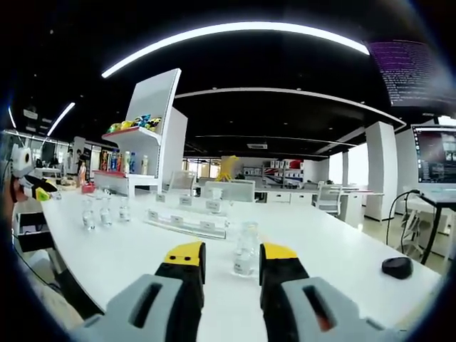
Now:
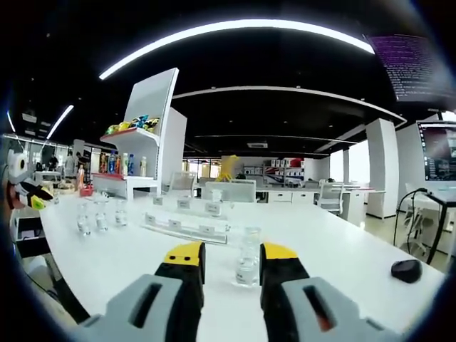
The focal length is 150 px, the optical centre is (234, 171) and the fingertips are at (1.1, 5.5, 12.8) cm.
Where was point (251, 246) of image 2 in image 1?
[248, 237]
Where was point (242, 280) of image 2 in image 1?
[240, 269]
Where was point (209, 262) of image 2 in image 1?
[209, 257]
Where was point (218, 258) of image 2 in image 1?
[218, 252]
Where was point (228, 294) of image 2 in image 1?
[227, 283]
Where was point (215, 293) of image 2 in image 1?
[215, 283]
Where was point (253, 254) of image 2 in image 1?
[250, 245]
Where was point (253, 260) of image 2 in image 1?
[250, 251]
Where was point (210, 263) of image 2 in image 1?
[210, 256]
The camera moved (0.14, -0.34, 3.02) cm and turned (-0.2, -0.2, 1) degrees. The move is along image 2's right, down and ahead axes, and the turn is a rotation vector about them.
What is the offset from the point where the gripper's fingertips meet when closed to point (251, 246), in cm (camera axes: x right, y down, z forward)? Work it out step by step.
Match in image 1: (248, 237)
Lens distortion: small
Corrected for the turn = (248, 237) rotated by (0.2, 0.2, -1) degrees = (250, 236)
Shift in y = 236 - 246 = -10 px
Pixels from centre = 236 - 171 = 65 px
Depth = (focal length · move down - pixels from centre · move ahead) / shift = (150 · (-0.34) - 65 · 3.02) / (-10) = (-51 - 196.3) / (-10) = -247.3 / (-10) = 24.7 cm
Right of the camera ≈ 3.1 cm
Down from the camera ≈ 13.5 cm
From the fingertips = (right, down, depth) - fingertips = (3.1, 13.5, 24.7) - (1.1, 5.5, 12.8) = (2.0, 8.0, 11.9) cm
Between the fingers? no
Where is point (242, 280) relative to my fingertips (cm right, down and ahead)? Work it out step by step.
Match in image 1: (240, 269)
Lens distortion: too large to triangulate
Estimated depth ≈ 21.5 cm
Right of the camera ≈ 1.5 cm
Down from the camera ≈ 19.3 cm
From the fingertips = (right, down, depth) - fingertips = (1.5, 19.3, 21.5) - (1.1, 5.5, 12.8) = (0.4, 13.8, 8.7) cm
Between the fingers? no
